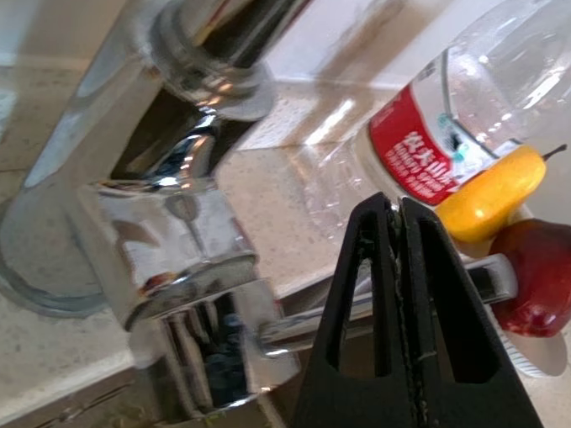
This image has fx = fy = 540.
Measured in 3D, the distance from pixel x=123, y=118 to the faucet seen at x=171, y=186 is 2.4 cm.
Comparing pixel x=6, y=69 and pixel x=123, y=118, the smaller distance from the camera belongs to pixel x=123, y=118.
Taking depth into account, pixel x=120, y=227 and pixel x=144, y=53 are 4.8 cm apart.
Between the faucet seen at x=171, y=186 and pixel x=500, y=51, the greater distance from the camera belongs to pixel x=500, y=51.
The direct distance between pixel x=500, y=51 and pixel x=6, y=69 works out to 21.2 cm.
